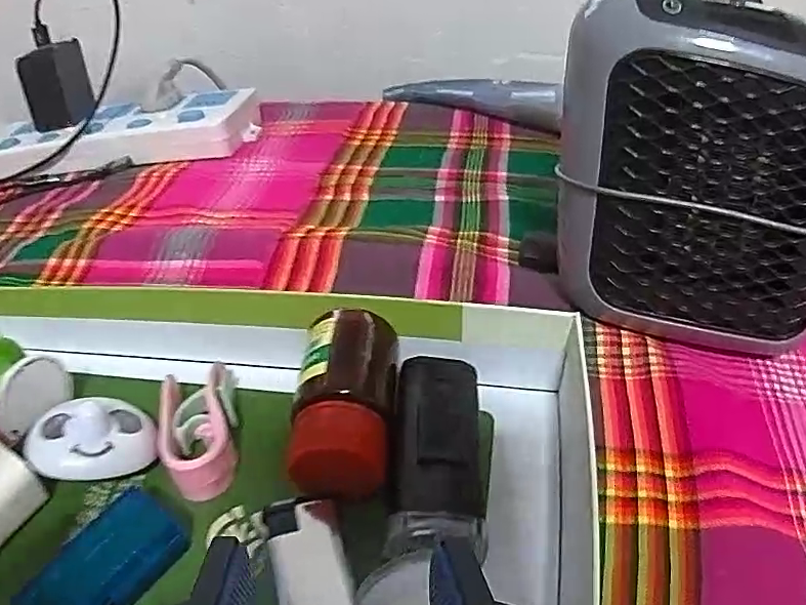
Prompt: Sweeping a sheet leftward across the whole view, which ends up covered first: the black grille or the red cap at pixel (338,450)?
Response: the black grille

Prompt: Suppose the picture is drawn on a screen starting at its top row. Which shows up first, the black grille or the red cap at pixel (338,450)?
Response: the black grille

Prompt: Nudge the black grille a little rightward in the picture: are the red cap at pixel (338,450) and the black grille then further apart or closer together?
Response: further apart

